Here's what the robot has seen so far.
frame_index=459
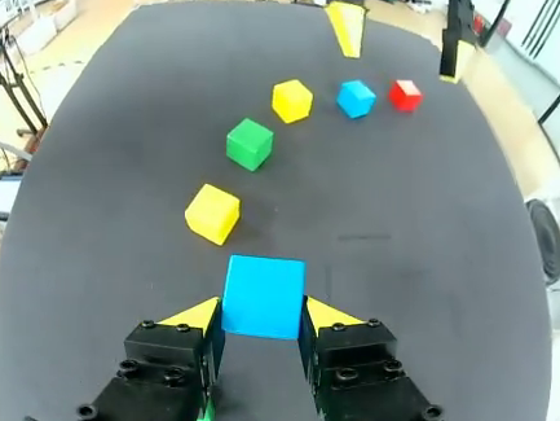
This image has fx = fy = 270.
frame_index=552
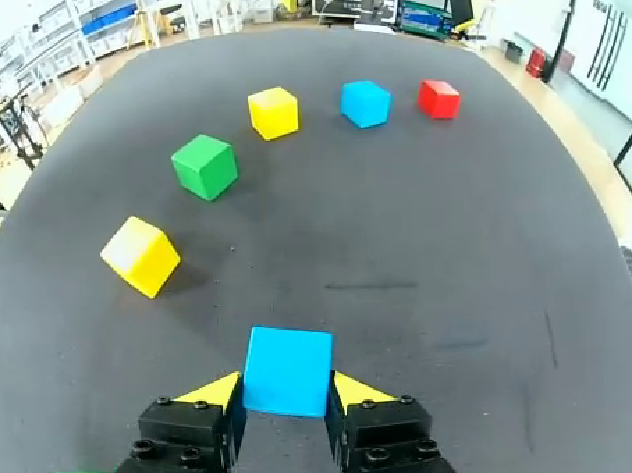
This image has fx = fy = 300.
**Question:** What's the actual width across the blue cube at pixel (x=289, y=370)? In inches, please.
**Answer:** 1.2

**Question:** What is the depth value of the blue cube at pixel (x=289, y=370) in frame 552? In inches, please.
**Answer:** 3.9

